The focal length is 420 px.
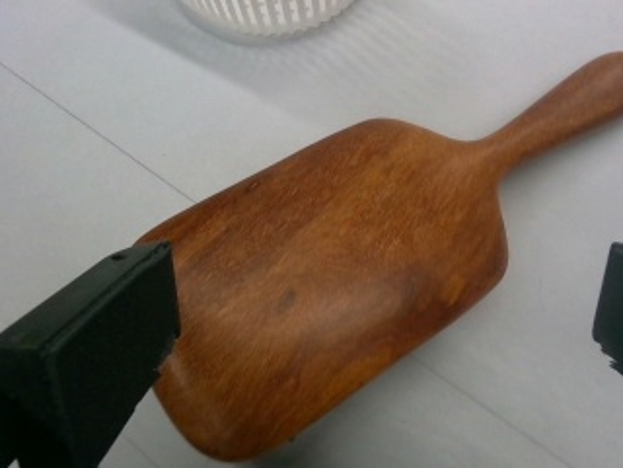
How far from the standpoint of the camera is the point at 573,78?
17.4 centimetres

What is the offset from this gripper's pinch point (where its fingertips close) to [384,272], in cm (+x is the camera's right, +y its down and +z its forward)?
(0.5, 0.6, 2.3)

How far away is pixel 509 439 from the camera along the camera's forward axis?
154 mm

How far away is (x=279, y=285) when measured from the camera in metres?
0.13

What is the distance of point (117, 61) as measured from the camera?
0.787 ft

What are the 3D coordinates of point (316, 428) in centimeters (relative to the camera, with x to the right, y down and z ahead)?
(0.2, 7.6, 16.6)

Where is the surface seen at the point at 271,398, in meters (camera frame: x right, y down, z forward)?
(-0.011, 0.047, 0.123)

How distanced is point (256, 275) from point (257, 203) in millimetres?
26

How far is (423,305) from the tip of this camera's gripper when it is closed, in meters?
0.03

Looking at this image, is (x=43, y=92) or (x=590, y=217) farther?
(x=43, y=92)

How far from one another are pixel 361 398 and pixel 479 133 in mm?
131

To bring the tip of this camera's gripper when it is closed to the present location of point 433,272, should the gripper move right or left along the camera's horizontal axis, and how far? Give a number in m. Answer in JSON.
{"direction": "right", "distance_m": 0.022}

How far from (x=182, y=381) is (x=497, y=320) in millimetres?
121

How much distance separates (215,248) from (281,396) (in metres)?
0.05

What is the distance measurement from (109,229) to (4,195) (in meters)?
0.06

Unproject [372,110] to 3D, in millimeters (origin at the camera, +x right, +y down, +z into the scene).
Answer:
(30, -61, 207)

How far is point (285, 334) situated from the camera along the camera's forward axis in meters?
0.13

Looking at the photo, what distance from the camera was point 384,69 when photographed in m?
0.21

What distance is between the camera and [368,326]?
0.427 feet

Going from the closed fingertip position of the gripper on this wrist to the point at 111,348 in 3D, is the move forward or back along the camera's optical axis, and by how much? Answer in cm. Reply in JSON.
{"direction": "back", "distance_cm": 4.0}

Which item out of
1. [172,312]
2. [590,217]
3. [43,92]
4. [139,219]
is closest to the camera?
[172,312]

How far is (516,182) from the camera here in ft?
0.60

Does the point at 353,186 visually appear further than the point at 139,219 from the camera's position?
No

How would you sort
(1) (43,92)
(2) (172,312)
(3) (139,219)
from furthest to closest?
1. (1) (43,92)
2. (3) (139,219)
3. (2) (172,312)

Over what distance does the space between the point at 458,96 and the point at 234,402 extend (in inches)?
6.65

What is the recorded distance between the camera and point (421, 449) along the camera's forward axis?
6.20 inches
